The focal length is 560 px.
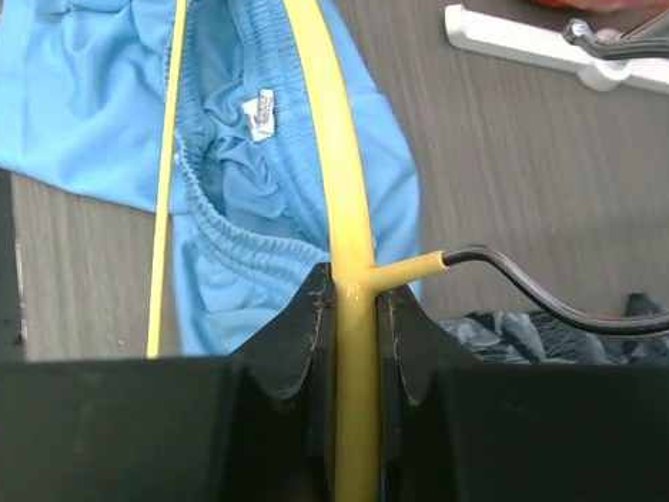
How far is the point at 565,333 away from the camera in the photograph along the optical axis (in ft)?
1.519

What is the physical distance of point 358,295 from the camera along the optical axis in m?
0.120

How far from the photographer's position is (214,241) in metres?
0.370

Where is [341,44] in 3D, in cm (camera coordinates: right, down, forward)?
(0.6, -17.5, 46.4)

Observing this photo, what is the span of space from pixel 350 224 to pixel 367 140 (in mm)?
324

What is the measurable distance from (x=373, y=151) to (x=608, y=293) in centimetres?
27.6

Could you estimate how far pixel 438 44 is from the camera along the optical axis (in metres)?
0.506

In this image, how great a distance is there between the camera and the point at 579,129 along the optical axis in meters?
0.541

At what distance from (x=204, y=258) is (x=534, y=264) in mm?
292

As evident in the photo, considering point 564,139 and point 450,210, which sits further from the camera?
point 564,139

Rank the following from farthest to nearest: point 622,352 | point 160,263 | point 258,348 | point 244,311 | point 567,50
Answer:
point 567,50
point 622,352
point 160,263
point 244,311
point 258,348

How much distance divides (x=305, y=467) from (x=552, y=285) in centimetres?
48.3

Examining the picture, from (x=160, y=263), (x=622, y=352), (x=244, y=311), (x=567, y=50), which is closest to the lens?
(x=244, y=311)

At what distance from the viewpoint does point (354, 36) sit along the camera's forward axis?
0.483 meters

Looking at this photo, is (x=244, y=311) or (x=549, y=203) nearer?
(x=244, y=311)

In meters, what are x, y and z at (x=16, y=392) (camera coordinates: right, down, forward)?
(-0.019, 0.009, 0.035)

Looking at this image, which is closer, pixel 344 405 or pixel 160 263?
pixel 344 405

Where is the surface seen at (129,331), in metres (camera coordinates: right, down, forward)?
(-0.142, 0.055, 0.400)

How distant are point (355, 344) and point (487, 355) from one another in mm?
344

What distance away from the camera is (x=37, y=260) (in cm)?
39.1

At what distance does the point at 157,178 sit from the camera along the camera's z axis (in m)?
0.407

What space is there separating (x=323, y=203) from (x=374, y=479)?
0.995 ft

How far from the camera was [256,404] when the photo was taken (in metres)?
0.045
